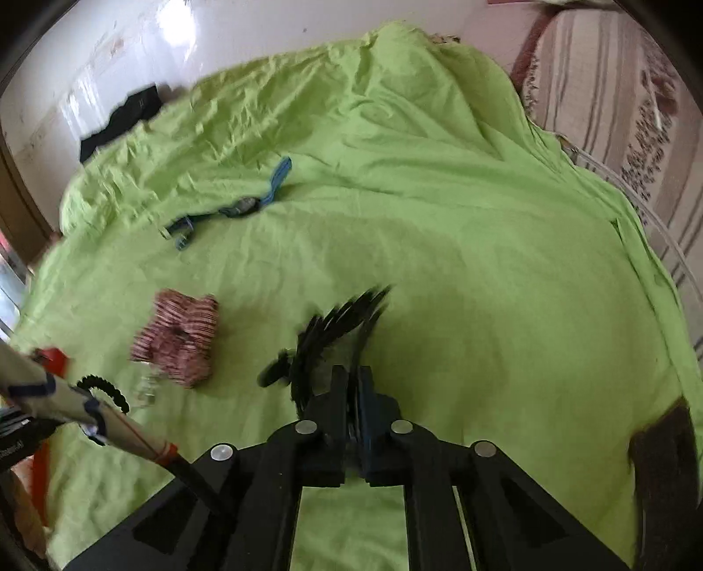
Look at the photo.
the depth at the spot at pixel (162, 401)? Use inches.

Close to 6.9 in.

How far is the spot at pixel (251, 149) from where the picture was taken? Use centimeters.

Maybe 34.1 cm.

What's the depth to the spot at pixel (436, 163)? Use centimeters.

Depth: 23.9 cm.

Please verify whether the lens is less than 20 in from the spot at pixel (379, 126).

Yes.

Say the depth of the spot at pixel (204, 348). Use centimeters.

Roughly 17.7 cm from the viewpoint.

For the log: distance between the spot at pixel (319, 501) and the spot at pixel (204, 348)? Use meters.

It's about 0.131 m.

